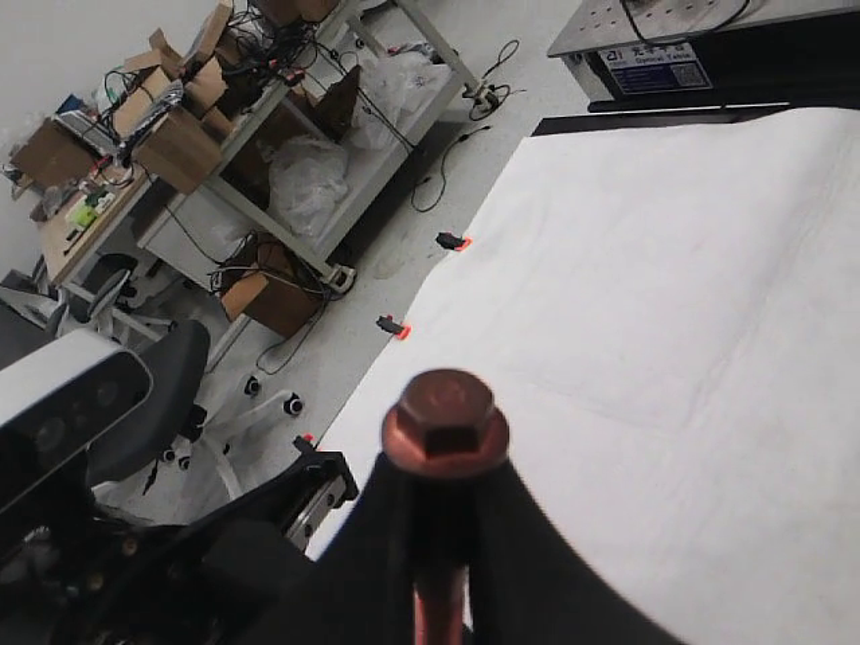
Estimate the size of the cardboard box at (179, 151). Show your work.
True size ≈ 21.9 cm
Endpoints: (157, 174), (202, 129)
Apparent size = sqrt((202 - 157)^2 + (174 - 129)^2) = 64 px
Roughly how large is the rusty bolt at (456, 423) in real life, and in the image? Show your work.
True size ≈ 2.0 cm
Endpoints: (383, 423), (507, 423)
Apparent size = 507 - 383 = 124 px
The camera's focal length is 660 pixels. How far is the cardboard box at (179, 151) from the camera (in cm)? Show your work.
Distance from the camera = focal length * true size / apparent size = 660 * 21.9 / 64 = 225.8 cm
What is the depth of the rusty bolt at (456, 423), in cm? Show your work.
Distance from the camera = focal length * true size / apparent size = 660 * 2.0 / 124 = 10.6 cm
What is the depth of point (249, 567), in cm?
13.4
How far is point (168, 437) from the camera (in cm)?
203.5
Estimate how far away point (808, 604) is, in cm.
35.5
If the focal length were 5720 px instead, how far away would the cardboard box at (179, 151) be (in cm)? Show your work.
Distance from the camera = focal length * true size / apparent size = 5720 * 21.9 / 64 = 1957.3 cm
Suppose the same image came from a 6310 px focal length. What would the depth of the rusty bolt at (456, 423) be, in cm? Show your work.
Distance from the camera = focal length * true size / apparent size = 6310 * 2.0 / 124 = 101.8 cm
